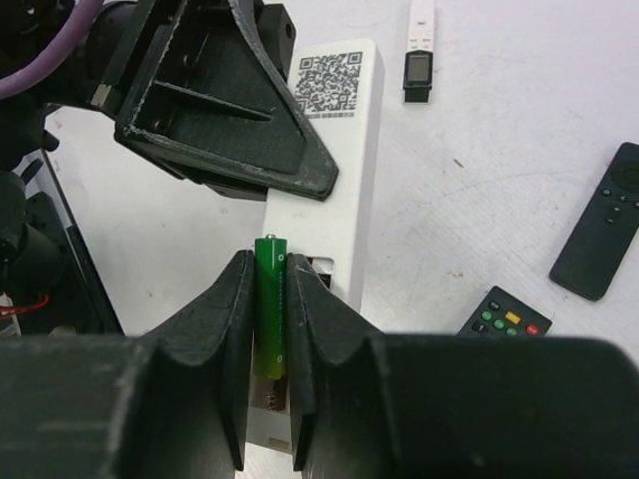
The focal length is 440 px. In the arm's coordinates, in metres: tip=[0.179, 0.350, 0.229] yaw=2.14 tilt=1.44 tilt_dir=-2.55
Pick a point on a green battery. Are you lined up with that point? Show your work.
Green battery: pixel (270, 328)
Going straight down, the gripper lands at: (269, 264)
Error right in the image: about 0.001 m
Error up in the image: about -0.023 m
Image right, in the arm's axes = (cos(yaw), sin(yaw)) = (cos(2.14), sin(2.14)) = (-0.539, 0.842)
Image up, in the arm's axes = (-sin(yaw), cos(yaw)) = (-0.842, -0.539)
Move = error right * image right + error up * image up = 0.001 * (-0.539, 0.842) + (-0.023) * (-0.842, -0.539) = (0.019, 0.013) m
Goal = tip + move = (0.179, 0.350) + (0.019, 0.013) = (0.198, 0.363) m
Distance to move = sqrt(0.019^2 + 0.013^2) = 0.023 m
Lined up (within 0.02 m)? 0.023 >= 0.02, so no
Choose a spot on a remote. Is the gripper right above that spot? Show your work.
Remote: pixel (588, 263)
Going straight down, the gripper lands at: (269, 264)
Error right in the image: about 0.202 m
Error up in the image: about 0.080 m
Image right, in the arm's axes = (cos(yaw), sin(yaw)) = (cos(2.14), sin(2.14)) = (-0.539, 0.842)
Image up, in the arm's axes = (-sin(yaw), cos(yaw)) = (-0.842, -0.539)
Move = error right * image right + error up * image up = 0.202 * (-0.539, 0.842) + 0.080 * (-0.842, -0.539) = (-0.176, 0.127) m
Goal = tip + move = (0.179, 0.350) + (-0.176, 0.127) = (0.003, 0.477) m
Distance to move = sqrt((-0.176)^2 + 0.127^2) = 0.217 m
Lined up (within 0.02 m)? 0.217 >= 0.02, so no
